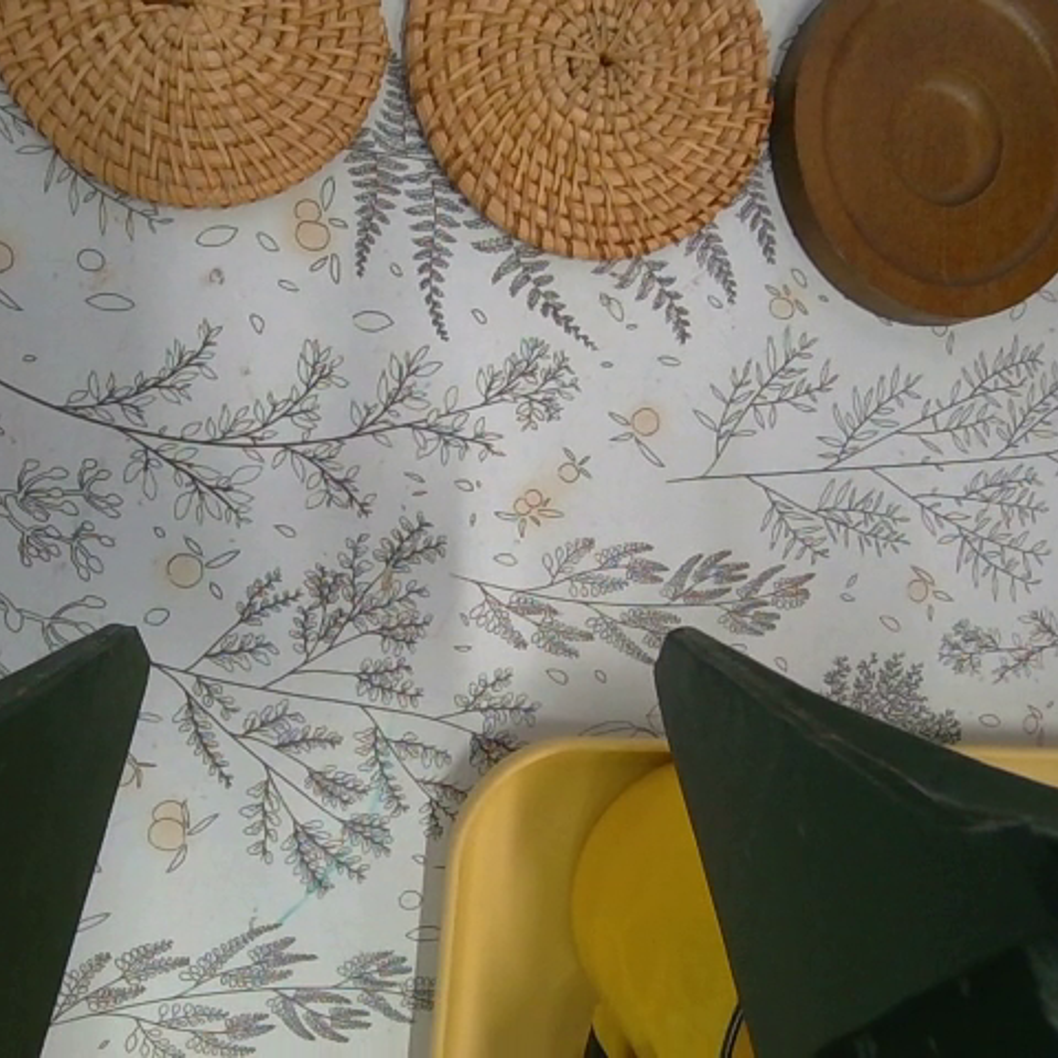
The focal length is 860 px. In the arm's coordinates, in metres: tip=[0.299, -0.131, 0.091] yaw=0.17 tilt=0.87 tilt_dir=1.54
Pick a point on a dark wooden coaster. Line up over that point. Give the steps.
Dark wooden coaster: pixel (940, 126)
Where the gripper would land: (332, 601)
Error right in the picture ~ 0.182 m
Error up in the picture ~ 0.141 m
Picture right, in the arm's axes = (cos(yaw), sin(yaw)) = (cos(0.17), sin(0.17)) = (0.986, 0.169)
Picture up, in the arm's axes = (-sin(yaw), cos(yaw)) = (-0.169, 0.986)
Move = error right * picture right + error up * picture up = 0.182 * (0.986, 0.169) + 0.141 * (-0.169, 0.986) = (0.156, 0.170) m
Goal = tip + move = (0.299, -0.131) + (0.156, 0.170) = (0.455, 0.039) m
Length of the move = sqrt(0.156**2 + 0.170**2) = 0.231 m
Already lined up (within 0.02 m)? 0.231 >= 0.02, so no
